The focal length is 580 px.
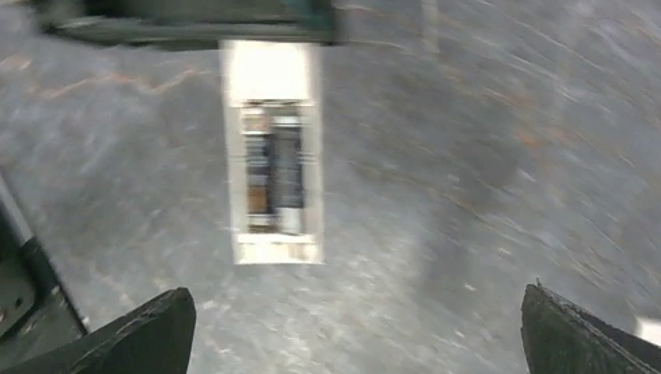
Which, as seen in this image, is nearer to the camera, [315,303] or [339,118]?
[315,303]

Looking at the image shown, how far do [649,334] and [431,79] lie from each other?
0.186 meters

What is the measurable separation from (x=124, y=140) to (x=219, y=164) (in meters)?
0.085

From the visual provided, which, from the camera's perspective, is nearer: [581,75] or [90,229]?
[581,75]

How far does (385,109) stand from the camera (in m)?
0.359

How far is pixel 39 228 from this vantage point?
44.1 cm

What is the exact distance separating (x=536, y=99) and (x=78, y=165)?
0.326m

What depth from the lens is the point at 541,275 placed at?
301 mm

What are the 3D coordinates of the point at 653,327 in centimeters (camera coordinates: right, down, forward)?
(16.1, 7.0, 27.4)

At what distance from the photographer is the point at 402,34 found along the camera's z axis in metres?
0.367

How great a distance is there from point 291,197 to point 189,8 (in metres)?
0.070

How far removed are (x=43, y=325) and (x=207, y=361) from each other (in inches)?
5.39

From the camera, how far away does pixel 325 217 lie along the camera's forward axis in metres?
0.356

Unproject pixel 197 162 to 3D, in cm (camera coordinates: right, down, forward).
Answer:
(-9.0, -1.6, 40.2)

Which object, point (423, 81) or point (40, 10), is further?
point (423, 81)

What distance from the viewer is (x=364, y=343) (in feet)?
1.075

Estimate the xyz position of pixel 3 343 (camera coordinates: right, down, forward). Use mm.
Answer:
(-237, 114, 422)

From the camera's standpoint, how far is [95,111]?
1.468 ft

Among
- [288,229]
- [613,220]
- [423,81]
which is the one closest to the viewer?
[288,229]

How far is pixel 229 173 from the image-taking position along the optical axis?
1.278 ft

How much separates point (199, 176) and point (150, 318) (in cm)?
28.5

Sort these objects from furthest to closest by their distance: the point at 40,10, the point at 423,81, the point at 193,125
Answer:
the point at 193,125
the point at 423,81
the point at 40,10

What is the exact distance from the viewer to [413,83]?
1.168 ft
